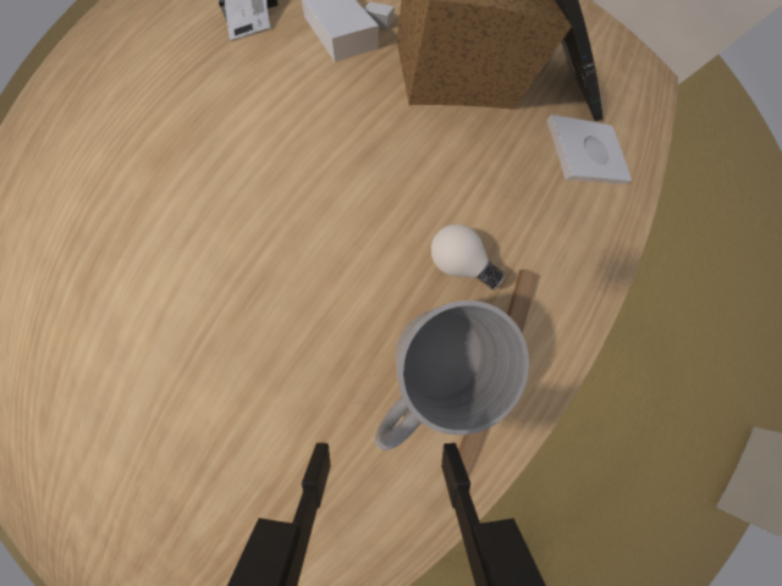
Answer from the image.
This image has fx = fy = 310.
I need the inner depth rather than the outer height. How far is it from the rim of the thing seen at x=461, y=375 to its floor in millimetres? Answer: 67
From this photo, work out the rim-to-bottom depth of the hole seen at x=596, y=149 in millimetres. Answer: 8
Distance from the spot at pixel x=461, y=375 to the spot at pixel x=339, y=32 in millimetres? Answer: 320
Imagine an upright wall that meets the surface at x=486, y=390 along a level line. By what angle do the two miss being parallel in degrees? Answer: 3
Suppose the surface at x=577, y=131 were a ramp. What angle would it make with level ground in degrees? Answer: 0
